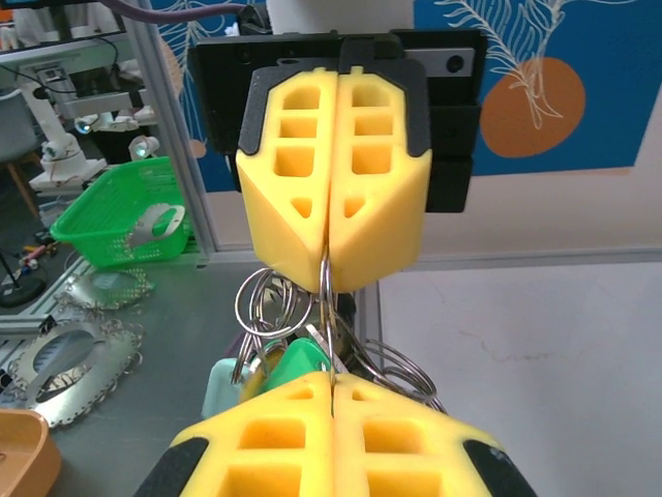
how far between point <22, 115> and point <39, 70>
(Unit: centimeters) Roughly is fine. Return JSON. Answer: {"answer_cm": 276}
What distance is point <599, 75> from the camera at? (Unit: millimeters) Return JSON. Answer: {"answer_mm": 612}
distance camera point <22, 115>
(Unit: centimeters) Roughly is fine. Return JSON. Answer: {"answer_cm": 281}
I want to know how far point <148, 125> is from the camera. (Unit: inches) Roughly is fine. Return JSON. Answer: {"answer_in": 45}
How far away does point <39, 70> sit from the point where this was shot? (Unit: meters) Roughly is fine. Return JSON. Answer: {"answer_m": 0.69}
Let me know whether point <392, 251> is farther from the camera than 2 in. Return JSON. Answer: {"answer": true}
